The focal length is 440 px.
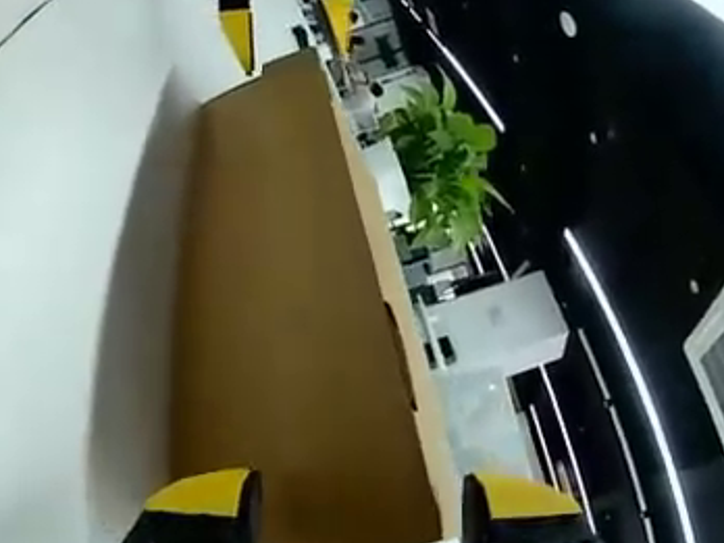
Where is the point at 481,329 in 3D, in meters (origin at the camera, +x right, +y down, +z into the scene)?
(1.540, 0.744, 5.459)

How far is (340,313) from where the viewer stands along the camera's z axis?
0.153 m

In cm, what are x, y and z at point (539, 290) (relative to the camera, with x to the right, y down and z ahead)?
(233.1, 23.9, 541.2)

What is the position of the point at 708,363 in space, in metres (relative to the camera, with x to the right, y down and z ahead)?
(2.194, 0.564, 2.079)

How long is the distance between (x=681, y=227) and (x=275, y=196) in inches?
122.66

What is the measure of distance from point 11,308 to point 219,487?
77mm

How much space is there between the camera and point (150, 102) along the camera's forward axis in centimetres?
21.3

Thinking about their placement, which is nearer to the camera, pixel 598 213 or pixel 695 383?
pixel 695 383

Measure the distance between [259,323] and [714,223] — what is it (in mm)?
2889

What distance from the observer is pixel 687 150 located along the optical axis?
6.820 feet

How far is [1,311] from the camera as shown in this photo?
90 mm

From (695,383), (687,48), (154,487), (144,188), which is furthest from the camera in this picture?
(695,383)

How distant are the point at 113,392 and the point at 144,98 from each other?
162 millimetres

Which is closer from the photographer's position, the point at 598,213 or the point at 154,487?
the point at 154,487

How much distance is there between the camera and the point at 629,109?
2545 mm

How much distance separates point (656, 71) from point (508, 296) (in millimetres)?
3755

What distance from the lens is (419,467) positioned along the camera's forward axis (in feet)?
0.378

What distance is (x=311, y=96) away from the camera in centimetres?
23.5

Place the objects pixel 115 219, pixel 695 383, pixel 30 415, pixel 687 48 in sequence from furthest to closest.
pixel 695 383 > pixel 687 48 > pixel 115 219 > pixel 30 415

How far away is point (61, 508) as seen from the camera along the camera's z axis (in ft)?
0.279

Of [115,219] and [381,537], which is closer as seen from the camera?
[381,537]

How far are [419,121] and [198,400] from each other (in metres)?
0.788

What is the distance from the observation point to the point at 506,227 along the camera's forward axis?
565.2 centimetres
